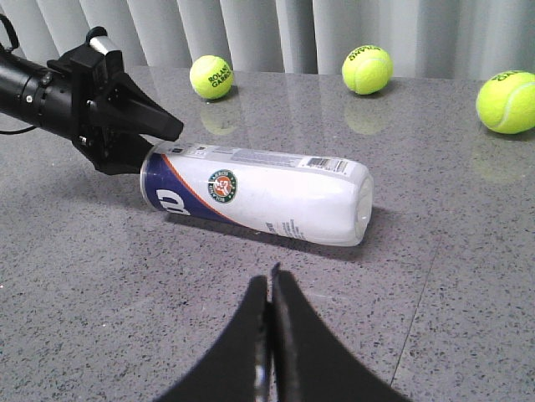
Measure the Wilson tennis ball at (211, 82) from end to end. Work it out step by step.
True size ≈ 6.7 cm
Edges: (211, 55), (211, 99)
Size in the image = 99 - 55 = 44 px
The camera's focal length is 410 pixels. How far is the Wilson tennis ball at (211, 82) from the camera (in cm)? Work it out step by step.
Distance = focal length × true size / size in the image = 410 × 6.7 / 44 = 62.4 cm
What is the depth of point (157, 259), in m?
0.368
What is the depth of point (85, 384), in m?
0.276
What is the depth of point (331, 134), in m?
0.506
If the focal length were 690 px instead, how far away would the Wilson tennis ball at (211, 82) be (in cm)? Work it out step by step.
Distance = focal length × true size / size in the image = 690 × 6.7 / 44 = 105.1 cm
